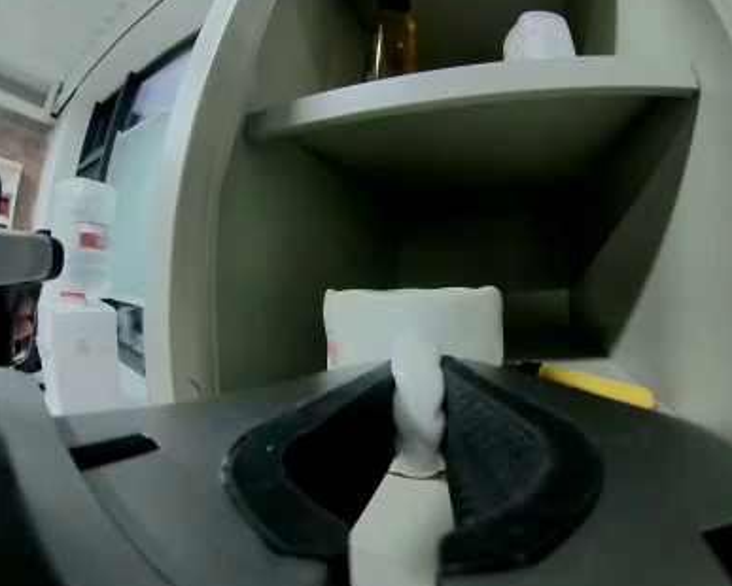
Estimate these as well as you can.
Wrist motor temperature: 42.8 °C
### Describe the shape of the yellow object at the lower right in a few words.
Long and narrow

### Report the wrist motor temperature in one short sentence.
The wrist motor temperature is 42.8 °C.

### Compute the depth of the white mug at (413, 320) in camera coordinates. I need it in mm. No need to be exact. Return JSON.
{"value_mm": 127}

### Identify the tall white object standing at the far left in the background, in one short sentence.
It is a water dispenser with a large bottle on top.

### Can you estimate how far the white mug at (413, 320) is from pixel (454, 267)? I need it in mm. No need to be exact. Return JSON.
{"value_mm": 374}

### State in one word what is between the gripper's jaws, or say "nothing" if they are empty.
Handle

